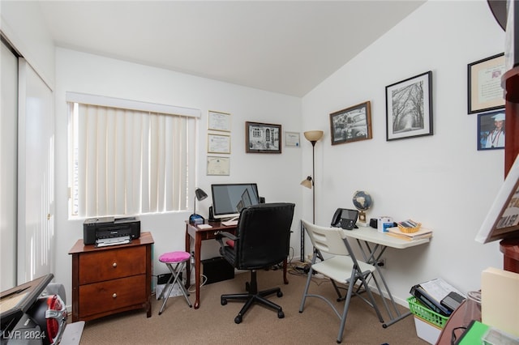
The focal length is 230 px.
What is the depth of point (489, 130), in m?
1.747
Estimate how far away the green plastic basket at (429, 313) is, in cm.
182.8
